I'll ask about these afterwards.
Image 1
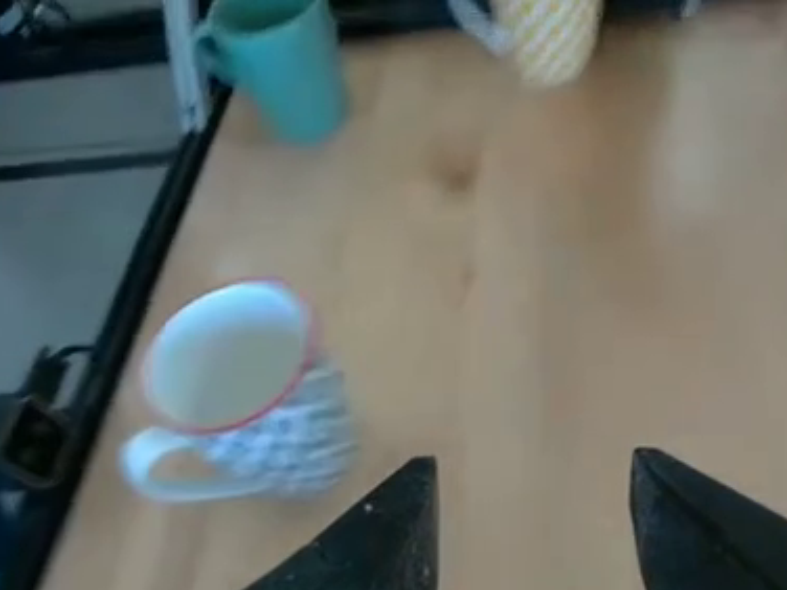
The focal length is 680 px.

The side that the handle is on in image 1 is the left.
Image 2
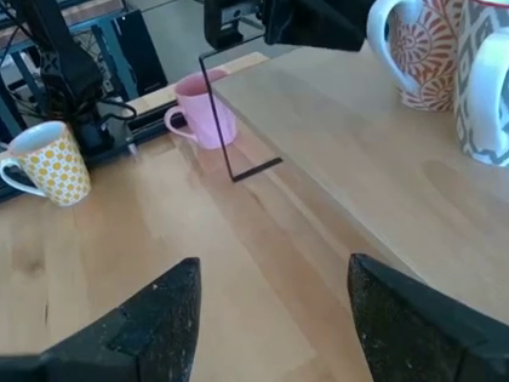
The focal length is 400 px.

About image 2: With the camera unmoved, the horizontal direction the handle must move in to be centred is left.
